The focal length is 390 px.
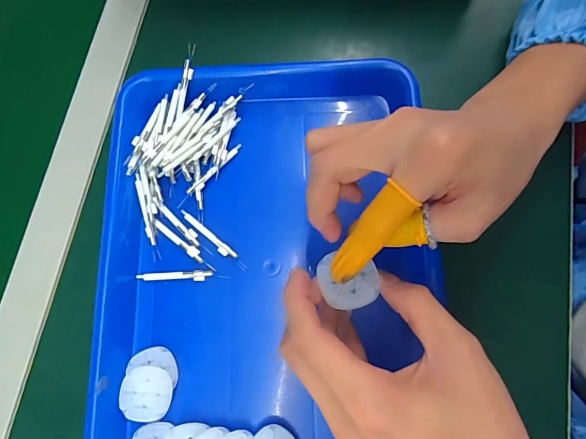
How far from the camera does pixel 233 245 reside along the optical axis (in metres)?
0.31

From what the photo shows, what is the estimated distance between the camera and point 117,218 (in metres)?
0.32

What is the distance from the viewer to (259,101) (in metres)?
0.34

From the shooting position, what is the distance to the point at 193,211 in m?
0.32

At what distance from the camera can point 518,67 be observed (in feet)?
0.87

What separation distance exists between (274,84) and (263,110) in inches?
0.94

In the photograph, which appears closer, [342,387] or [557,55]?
[342,387]

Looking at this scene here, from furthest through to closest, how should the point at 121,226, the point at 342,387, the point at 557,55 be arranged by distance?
the point at 121,226
the point at 557,55
the point at 342,387

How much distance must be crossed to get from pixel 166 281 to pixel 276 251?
0.09 metres

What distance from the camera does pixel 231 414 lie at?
0.28m

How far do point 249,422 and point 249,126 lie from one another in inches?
9.16

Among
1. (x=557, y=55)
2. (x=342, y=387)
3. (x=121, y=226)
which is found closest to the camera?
(x=342, y=387)

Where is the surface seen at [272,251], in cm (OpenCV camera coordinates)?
(-1.6, 2.5, 30.8)

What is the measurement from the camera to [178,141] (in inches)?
12.67

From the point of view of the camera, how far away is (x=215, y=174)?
0.32 metres

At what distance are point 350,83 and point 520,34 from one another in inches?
5.27

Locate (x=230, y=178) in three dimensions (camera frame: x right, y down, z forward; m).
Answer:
(-0.052, -0.034, 0.321)

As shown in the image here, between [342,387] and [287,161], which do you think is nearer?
[342,387]

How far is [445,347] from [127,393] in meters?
0.21

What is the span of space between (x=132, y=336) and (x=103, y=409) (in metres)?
0.05

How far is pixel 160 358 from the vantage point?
28.4 centimetres

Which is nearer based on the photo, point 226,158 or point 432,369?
point 432,369

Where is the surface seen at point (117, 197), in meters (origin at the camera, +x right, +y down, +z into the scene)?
(-0.147, -0.019, 0.324)
